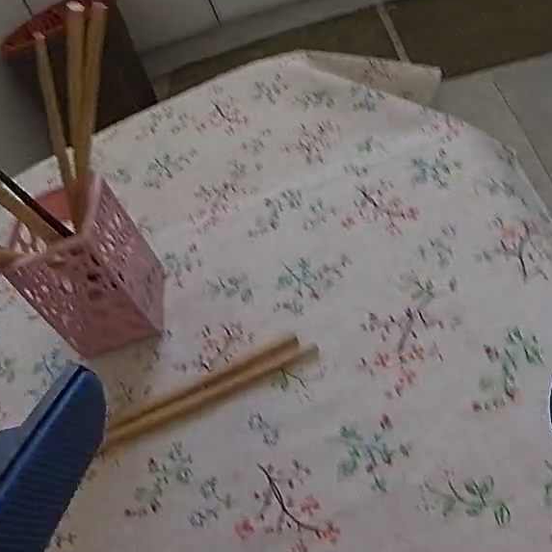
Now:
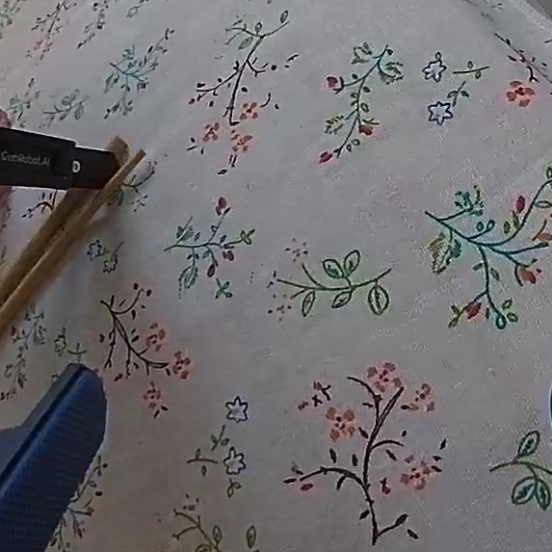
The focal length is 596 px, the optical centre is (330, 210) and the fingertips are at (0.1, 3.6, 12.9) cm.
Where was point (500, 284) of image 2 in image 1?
out of view
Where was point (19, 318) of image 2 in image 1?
[151, 442]
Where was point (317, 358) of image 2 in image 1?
[449, 547]
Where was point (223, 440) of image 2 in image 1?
out of view
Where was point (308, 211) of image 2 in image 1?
[458, 443]
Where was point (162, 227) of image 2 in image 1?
[326, 422]
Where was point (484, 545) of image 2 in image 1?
out of view
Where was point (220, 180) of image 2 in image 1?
[385, 401]
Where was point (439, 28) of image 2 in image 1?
out of view
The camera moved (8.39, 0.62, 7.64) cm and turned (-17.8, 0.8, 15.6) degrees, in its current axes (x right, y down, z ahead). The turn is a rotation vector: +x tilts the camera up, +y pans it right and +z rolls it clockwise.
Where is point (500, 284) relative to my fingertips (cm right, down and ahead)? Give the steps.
Same point in image 1: out of view, so can't triangulate
Depth ≈ 17.5 cm
Right of the camera ≈ 5.2 cm
Down from the camera ≈ 2.2 cm
From the fingertips = (right, down, depth) - fingertips = (5.2, 2.2, 17.5) - (0.1, 3.6, 12.9) = (5.1, -1.4, 4.6) cm
Between the fingers? no
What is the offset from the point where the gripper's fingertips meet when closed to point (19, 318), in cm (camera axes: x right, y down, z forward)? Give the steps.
Same point in image 1: (151, 442)
Lens distortion: too large to triangulate
Depth ≈ 27.1 cm
Right of the camera ≈ -15.8 cm
Down from the camera ≈ 5.5 cm
From the fingertips = (right, down, depth) - fingertips = (-15.8, 5.5, 27.1) - (0.1, 3.6, 12.9) = (-15.9, 1.9, 14.2) cm
Between the fingers? no
